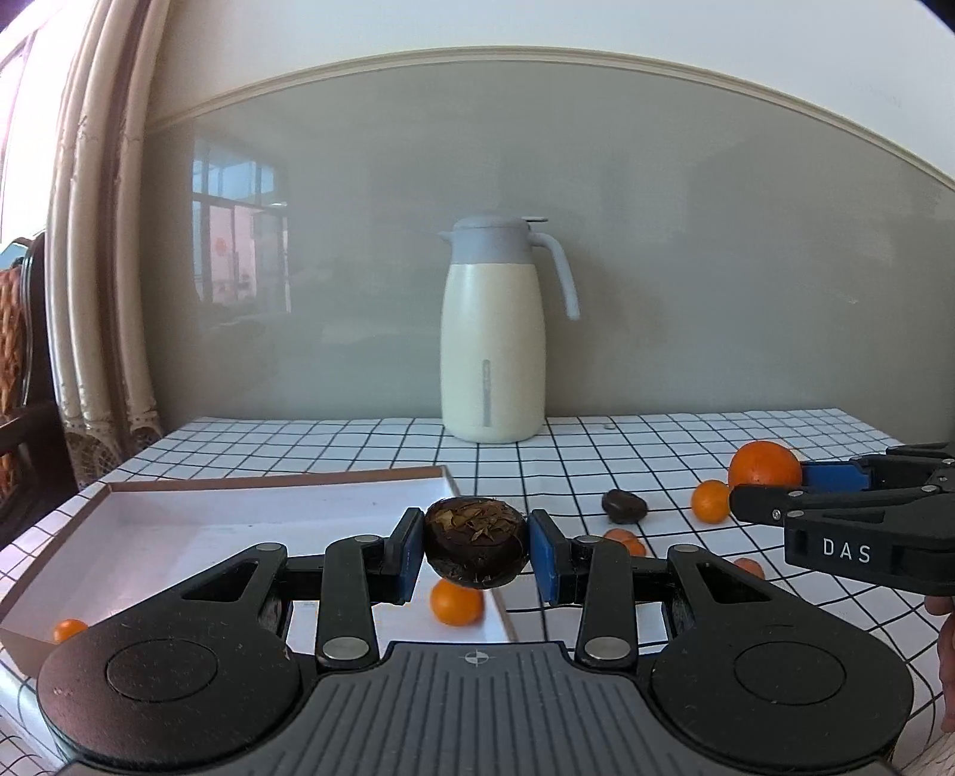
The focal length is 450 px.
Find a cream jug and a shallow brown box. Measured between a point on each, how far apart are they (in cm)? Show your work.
Cream jug: at (493, 335), depth ≈ 50.3 cm
Shallow brown box: at (179, 508), depth ≈ 32.9 cm
Gap across the image ≈ 33.2 cm
Depth gap = 50.3 − 32.9 = 17.4 cm
Total distance = √(gap across the image² + depth gap²) = √(33.2² + 17.4²) = 37.5 cm
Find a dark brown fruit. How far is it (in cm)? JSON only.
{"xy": [476, 542], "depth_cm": 13.4}
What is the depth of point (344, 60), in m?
0.509
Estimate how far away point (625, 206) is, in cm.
56.8
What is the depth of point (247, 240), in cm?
59.1
